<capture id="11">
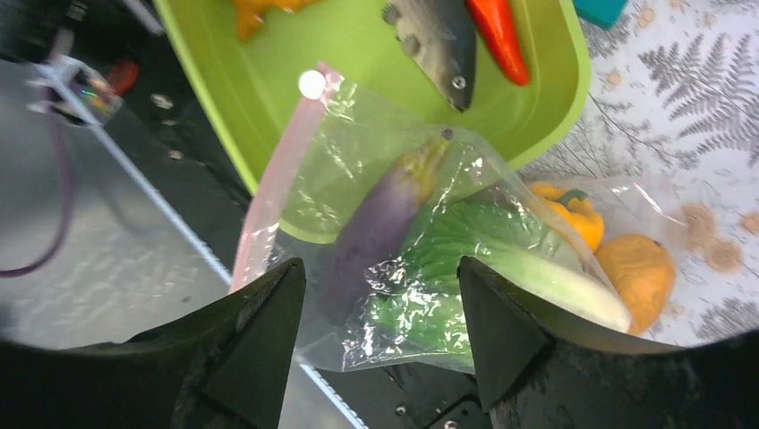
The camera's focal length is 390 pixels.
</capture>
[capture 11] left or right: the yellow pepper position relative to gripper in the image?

right

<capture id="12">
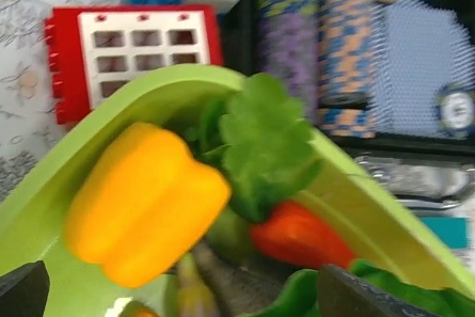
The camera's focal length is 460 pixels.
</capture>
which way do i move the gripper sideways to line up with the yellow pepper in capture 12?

left

